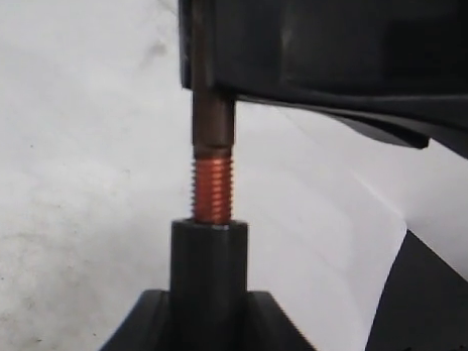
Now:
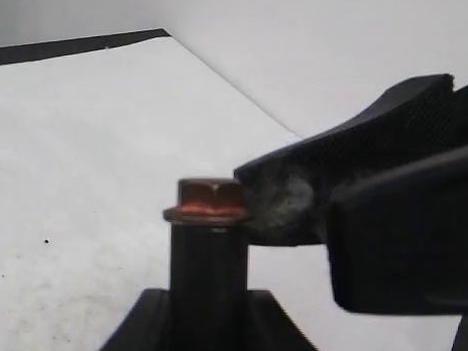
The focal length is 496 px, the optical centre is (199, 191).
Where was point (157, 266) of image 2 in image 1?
[98, 206]
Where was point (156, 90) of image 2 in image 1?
[100, 21]
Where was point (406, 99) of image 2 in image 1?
moved
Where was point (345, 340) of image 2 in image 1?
[285, 279]
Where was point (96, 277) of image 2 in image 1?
[32, 215]
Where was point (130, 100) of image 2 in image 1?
[71, 30]
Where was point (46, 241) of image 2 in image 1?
out of view
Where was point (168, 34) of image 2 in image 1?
out of view
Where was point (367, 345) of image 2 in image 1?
[305, 284]
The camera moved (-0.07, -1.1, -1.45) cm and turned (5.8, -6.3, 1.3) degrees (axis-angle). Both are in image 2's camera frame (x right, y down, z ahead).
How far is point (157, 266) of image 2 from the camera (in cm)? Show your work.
In image 1: (98, 206)
Lens distortion: small
With the camera's turn undone = (98, 206) rotated by (-5.8, 6.3, -1.3) degrees = (154, 258)
Parallax in y = 258 - 266 = -8 px, too small to triangulate
Estimated depth ≈ 46.6 cm
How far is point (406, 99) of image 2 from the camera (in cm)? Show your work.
In image 1: it moved, so can't triangulate
Estimated depth ≈ 14.3 cm
